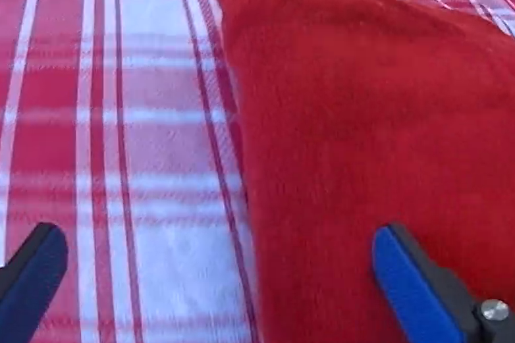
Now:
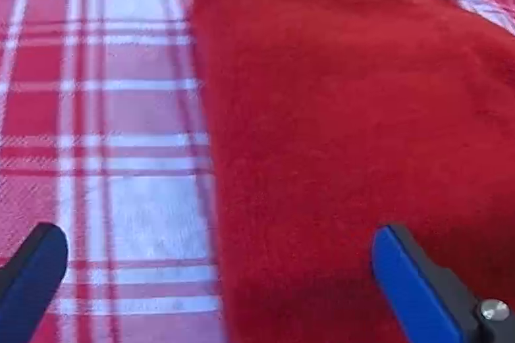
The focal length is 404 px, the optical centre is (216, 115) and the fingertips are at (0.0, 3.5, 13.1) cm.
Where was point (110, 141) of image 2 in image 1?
[133, 182]
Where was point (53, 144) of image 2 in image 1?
[69, 183]
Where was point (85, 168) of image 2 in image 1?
[107, 213]
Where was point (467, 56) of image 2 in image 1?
[506, 82]
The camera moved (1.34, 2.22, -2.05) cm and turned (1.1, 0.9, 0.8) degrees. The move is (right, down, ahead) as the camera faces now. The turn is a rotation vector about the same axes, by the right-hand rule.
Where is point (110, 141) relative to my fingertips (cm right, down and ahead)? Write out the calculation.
Same point in image 1: (133, 182)
Lens distortion: small
Corrected for the turn = (133, 182) rotated by (-1.1, -0.9, -0.8) degrees = (127, 191)
Parallax in y = 191 - 141 = 50 px
Pixels from centre = 191 - 115 = 76 px
Depth = (focal length * move down - pixels from centre * move ahead) / parallax = (404 * 2.22 - 76 * (-2.05)) / 50 = (896.88 - (-155.8)) / 50 = 1052.68 / 50 = 21.1 cm
Right of the camera = (x - centre x) * depth / focal length = (110 - 216) * 21.1 / 404 = -5.5 cm
Down from the camera = (y - centre y) * depth / focal length = (141 - 115) * 21.1 / 404 = 1.4 cm
Offset = (right, down, depth) - fingertips = (-5.5, 1.4, 21.1) - (0.0, 3.5, 13.1) = (-5.5, -2.1, 8.0) cm
Between the fingers? no
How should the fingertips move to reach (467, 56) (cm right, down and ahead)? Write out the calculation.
Same point in image 1: (506, 82)
Lens distortion: too large to triangulate
Estimated depth: about 18.4 cm
Right of the camera: about 13.4 cm
Down from the camera: about -3.2 cm
Offset = (right, down, depth) - fingertips = (13.4, -3.2, 18.4) - (0.0, 3.5, 13.1) = (13.4, -6.7, 5.3) cm
Between the fingers? no
